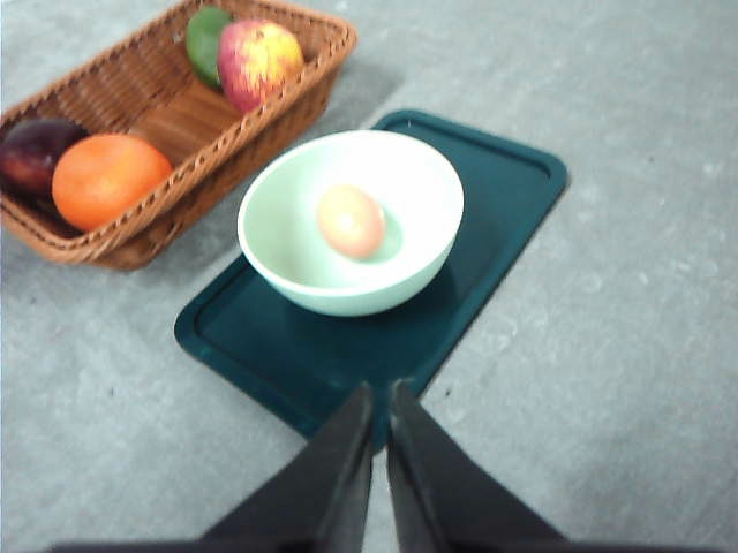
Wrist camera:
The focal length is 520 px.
In the real world, how wide is the egg at x=349, y=216?
[1] 0.03 m
[2] 0.05 m
[3] 0.08 m
[4] 0.13 m
[2]
Which object has the greater depth, the tray at x=298, y=360 or the dark purple fruit at x=35, y=144?
[1] the tray
[2] the dark purple fruit
[2]
In this picture, how far from the camera is the apple at x=260, y=54?
[1] 0.21 m
[2] 0.40 m
[2]
